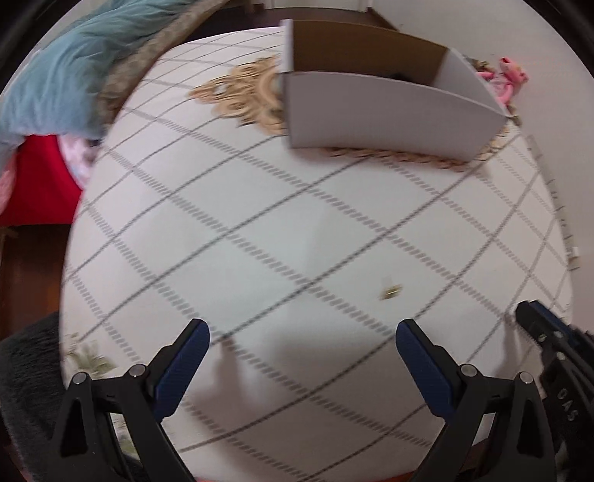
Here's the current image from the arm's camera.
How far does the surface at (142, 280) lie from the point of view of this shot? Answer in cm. Depth: 14 centimeters.
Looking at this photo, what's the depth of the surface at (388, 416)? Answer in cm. 11 centimeters.
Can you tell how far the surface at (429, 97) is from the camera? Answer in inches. Estimated at 5 inches.
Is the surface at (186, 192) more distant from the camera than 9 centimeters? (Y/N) Y
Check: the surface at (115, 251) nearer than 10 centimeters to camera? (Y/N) N
